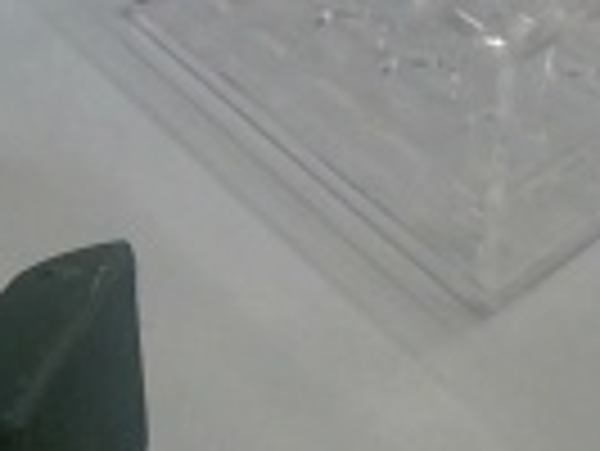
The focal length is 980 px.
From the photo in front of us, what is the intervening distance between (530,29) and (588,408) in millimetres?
78

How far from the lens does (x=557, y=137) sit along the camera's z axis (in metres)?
0.201

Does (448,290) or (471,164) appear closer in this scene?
(471,164)

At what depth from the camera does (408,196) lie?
0.229 meters

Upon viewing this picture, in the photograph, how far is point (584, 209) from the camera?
226 millimetres

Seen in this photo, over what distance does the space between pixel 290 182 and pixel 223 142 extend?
24 millimetres

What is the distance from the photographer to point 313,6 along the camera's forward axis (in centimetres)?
21.7

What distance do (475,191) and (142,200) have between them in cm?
8.7

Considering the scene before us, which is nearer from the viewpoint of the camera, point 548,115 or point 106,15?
point 548,115

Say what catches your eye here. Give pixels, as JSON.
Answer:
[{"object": "clear rack", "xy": [462, 29]}]

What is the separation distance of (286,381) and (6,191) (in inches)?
3.67

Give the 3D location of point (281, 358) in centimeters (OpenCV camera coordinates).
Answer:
(-0.4, 2.9, 20.9)

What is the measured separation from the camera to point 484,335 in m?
0.209

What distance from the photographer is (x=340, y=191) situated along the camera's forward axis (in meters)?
0.242

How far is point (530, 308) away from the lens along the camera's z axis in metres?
0.213

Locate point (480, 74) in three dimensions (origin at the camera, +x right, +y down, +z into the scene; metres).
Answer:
(0.032, -0.026, 0.175)

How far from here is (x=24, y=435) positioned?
0.238 feet

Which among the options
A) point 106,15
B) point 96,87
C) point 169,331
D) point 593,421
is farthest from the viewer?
point 106,15
